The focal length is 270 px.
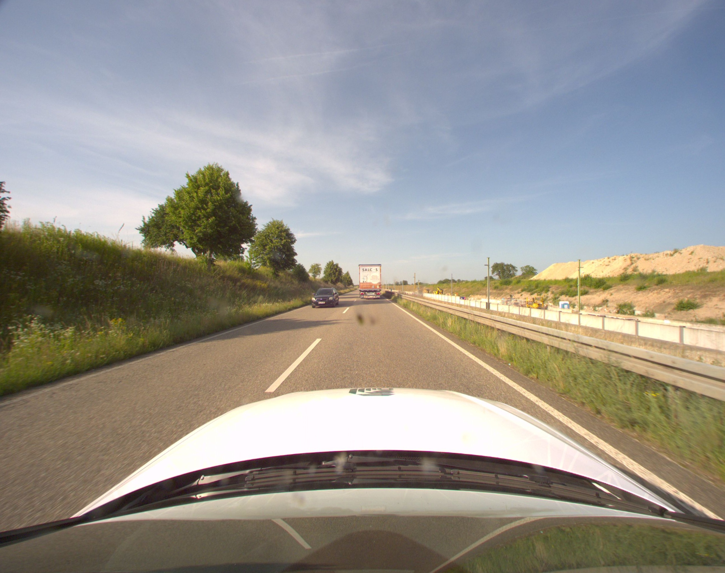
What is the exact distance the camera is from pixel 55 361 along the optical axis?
5142 mm

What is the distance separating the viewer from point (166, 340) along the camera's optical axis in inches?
297

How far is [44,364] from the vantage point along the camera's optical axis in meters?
5.00

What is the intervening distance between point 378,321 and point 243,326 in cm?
573

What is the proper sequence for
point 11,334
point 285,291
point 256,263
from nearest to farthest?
point 11,334, point 256,263, point 285,291

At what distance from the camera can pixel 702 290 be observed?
37.7 meters

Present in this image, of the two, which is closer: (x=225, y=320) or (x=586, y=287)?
(x=225, y=320)

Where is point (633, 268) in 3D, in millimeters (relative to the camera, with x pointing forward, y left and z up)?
(65371, -64082, 3921)

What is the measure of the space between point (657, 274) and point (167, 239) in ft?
261

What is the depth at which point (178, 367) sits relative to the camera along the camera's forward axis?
18.1 feet

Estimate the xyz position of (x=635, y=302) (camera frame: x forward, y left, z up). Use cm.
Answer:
(4467, -4405, -288)

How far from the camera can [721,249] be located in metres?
56.3

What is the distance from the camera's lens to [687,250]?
58.0m

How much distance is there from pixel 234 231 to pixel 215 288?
13.6 ft

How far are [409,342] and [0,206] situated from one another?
12.8m

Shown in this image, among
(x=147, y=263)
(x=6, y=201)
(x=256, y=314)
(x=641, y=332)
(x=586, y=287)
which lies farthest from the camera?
(x=586, y=287)

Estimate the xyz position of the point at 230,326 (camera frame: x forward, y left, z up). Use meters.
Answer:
(10.89, 5.51, -1.66)

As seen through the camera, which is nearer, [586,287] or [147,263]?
[147,263]

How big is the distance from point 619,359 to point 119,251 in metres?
20.1

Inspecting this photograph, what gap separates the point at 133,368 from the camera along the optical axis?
5522 millimetres

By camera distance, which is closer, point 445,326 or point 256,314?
point 445,326

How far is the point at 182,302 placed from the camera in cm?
1391

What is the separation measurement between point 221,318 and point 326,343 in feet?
20.4
